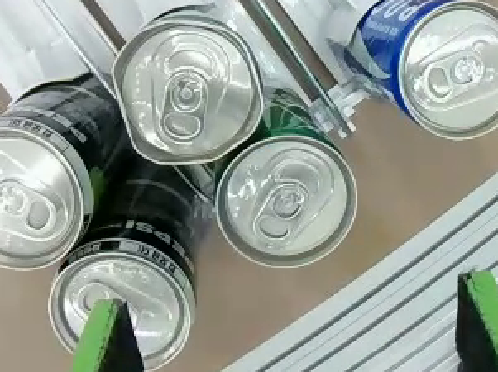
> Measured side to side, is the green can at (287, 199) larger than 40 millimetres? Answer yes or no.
Yes
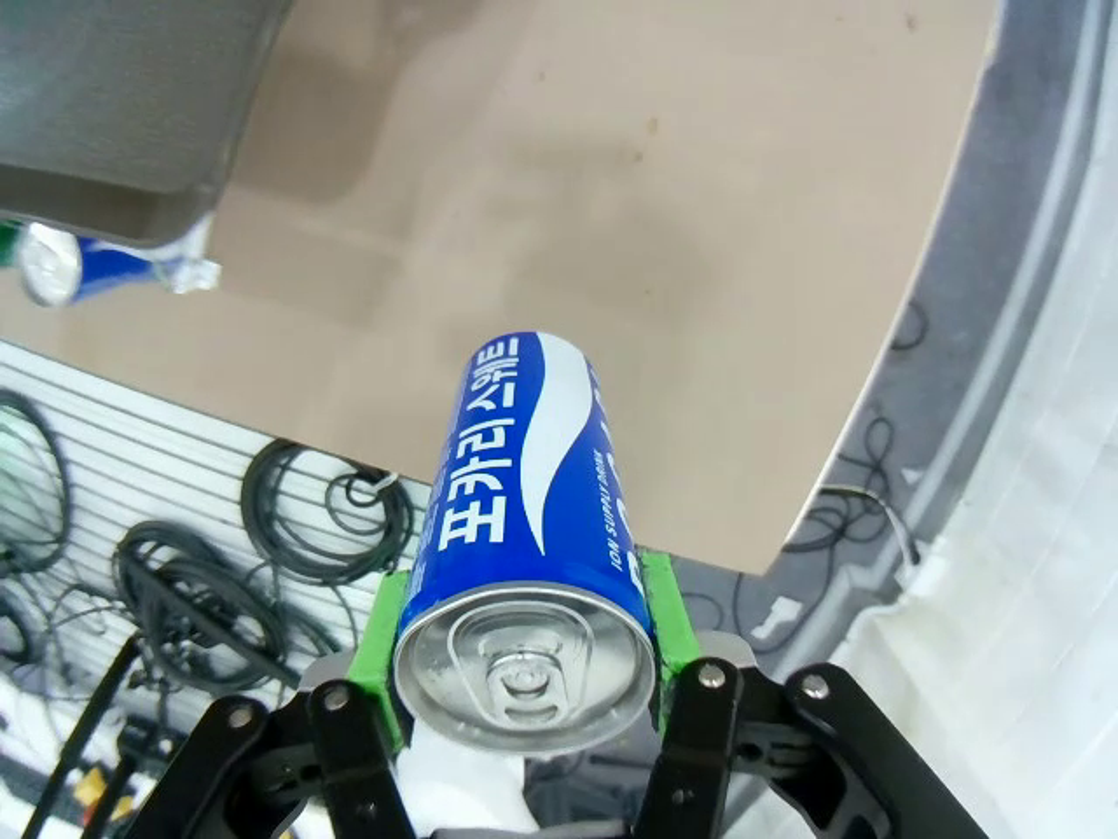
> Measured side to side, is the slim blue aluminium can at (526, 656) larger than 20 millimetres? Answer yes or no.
Yes
